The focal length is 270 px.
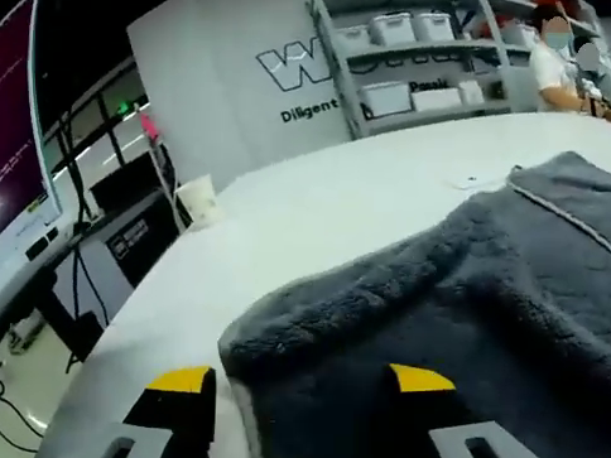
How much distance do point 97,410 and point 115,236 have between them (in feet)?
6.423

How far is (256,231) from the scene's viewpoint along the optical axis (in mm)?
370

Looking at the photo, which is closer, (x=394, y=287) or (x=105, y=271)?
(x=394, y=287)

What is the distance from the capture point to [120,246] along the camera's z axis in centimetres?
166.4

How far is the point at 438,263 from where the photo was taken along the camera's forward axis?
15.4cm

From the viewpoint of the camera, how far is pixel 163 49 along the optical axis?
6.098 ft

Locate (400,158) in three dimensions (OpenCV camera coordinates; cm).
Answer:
(19.2, -14.5, 50.7)

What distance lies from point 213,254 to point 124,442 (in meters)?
0.307

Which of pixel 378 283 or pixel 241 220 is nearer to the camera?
pixel 378 283

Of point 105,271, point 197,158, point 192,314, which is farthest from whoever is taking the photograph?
point 197,158

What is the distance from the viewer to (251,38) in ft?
6.700

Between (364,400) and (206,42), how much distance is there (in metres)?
2.751

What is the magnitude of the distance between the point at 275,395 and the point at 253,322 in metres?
0.046

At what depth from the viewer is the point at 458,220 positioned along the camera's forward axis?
176 mm

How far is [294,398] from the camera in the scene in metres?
0.117

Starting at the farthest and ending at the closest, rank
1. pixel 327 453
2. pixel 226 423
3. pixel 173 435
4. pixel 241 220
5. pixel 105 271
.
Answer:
1. pixel 105 271
2. pixel 241 220
3. pixel 226 423
4. pixel 327 453
5. pixel 173 435

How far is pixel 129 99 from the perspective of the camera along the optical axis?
2.541 meters

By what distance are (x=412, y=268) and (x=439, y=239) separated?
0.034m

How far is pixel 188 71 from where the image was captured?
1995 mm

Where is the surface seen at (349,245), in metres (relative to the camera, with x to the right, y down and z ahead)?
(0.043, 0.016, 0.260)

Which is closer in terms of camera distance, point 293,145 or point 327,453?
point 327,453

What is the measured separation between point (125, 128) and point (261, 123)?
1936mm

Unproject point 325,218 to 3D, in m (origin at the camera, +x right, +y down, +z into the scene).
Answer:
(0.024, -0.013, 0.336)
